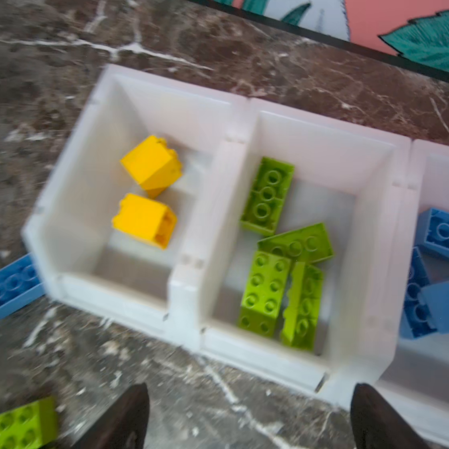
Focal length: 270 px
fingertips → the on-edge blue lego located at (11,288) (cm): 25.8
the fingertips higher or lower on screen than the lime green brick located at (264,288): lower
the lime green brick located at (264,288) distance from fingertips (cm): 13.1
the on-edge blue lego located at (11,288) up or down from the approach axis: down
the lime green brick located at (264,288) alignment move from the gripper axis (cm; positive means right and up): 1.7, -4.4
